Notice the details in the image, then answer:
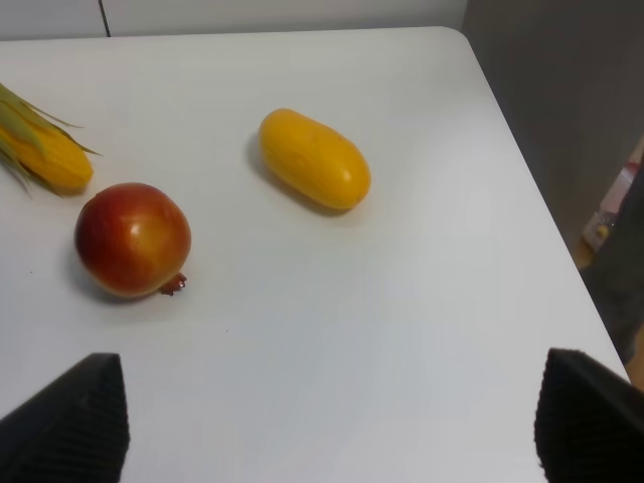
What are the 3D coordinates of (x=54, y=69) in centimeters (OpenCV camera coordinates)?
(-27.1, -17.4, 62.4)

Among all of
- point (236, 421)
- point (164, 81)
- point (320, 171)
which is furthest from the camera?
point (164, 81)

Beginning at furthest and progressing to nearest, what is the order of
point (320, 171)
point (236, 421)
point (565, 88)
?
point (565, 88) > point (320, 171) > point (236, 421)

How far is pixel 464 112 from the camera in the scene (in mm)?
617

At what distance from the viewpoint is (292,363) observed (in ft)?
1.409

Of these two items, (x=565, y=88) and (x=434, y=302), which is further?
(x=565, y=88)

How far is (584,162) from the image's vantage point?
101.6cm

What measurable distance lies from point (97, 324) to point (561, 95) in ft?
2.316

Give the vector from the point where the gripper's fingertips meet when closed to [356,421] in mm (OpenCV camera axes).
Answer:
(19, 88, 286)

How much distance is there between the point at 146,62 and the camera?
0.640m

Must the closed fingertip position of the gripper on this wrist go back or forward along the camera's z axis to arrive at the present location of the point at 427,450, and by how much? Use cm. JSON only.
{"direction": "forward", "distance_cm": 27.6}

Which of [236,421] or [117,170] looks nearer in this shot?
[236,421]

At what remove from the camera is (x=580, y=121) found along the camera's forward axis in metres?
0.924

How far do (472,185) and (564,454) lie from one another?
1.526 feet

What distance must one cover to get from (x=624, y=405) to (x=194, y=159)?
0.497m

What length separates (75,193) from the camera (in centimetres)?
51.9

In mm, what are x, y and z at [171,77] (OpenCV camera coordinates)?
(-155, -167, 626)

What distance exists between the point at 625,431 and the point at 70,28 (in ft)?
2.235

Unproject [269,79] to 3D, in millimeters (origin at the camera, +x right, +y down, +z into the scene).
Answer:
(-57, -167, 634)

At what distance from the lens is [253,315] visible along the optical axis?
453 millimetres

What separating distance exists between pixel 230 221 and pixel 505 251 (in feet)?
0.747

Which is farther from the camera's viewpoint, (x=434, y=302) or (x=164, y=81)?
(x=164, y=81)

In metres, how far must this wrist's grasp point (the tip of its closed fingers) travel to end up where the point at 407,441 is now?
0.300

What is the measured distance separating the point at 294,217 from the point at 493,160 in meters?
0.200

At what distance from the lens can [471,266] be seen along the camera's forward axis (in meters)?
0.493

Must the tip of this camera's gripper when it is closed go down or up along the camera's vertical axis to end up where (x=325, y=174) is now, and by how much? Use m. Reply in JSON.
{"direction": "up", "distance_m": 0.084}

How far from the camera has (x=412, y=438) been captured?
0.400 meters
